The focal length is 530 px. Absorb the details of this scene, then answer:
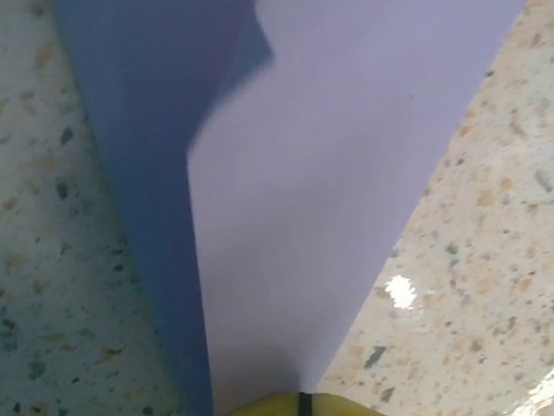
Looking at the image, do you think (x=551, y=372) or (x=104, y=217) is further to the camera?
(x=551, y=372)

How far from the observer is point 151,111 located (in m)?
0.085

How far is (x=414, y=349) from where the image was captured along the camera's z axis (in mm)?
108

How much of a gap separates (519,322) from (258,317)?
0.065m

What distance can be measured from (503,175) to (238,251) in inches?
2.44

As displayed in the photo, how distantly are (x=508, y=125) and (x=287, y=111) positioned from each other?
53 millimetres

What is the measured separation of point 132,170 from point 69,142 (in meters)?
0.011

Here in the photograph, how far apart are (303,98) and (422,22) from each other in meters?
0.027

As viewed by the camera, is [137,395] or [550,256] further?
[550,256]

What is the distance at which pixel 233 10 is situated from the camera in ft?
0.284

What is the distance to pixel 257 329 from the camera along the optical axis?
0.090 meters

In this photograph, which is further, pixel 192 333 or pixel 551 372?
pixel 551 372

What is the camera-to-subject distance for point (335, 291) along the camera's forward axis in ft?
0.308

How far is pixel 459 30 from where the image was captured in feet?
0.323

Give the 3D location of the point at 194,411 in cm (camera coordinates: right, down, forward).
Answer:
(-1.5, 3.6, 9.2)

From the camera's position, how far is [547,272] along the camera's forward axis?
4.63 inches

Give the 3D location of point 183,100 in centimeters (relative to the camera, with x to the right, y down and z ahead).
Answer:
(-1.5, -1.7, 8.5)

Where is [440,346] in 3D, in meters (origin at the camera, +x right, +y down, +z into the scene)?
(0.035, 0.030, 0.110)

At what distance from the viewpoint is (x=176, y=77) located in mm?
86

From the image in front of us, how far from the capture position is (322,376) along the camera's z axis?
99mm
